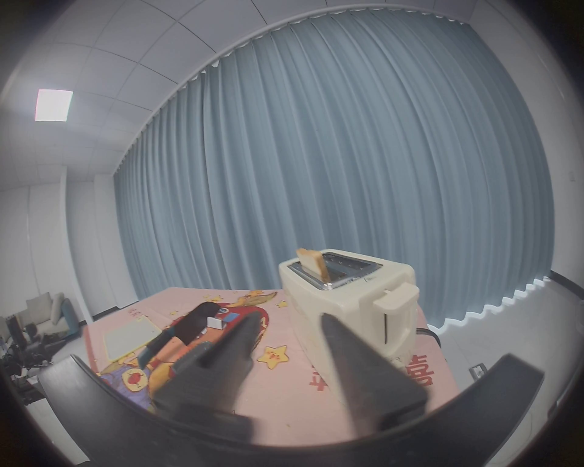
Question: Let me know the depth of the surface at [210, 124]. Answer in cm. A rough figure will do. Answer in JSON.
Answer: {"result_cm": 110}

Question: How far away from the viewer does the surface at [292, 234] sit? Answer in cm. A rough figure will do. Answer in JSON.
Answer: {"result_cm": 101}

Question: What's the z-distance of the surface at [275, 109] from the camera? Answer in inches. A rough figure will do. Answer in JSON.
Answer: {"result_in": 38}

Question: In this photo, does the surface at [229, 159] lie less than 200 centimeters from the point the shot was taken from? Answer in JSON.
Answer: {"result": true}

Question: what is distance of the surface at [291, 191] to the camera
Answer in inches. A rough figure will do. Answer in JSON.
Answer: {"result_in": 39}

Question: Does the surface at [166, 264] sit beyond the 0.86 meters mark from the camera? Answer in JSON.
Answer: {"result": true}

